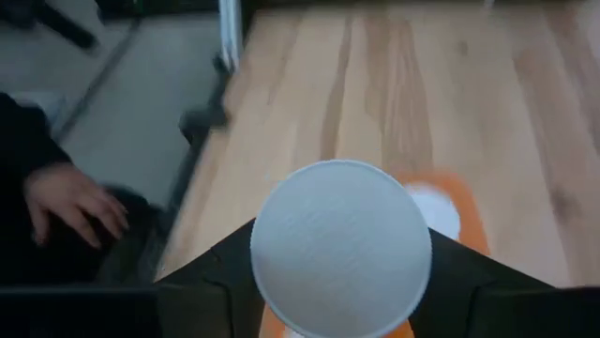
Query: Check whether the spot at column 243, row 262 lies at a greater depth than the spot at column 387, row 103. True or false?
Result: false
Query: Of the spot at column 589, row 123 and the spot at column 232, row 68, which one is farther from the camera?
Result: spot at column 232, row 68
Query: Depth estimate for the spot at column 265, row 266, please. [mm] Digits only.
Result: 70
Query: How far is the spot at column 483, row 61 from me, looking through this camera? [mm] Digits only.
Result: 328
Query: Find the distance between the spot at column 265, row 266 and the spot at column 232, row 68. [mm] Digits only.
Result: 374
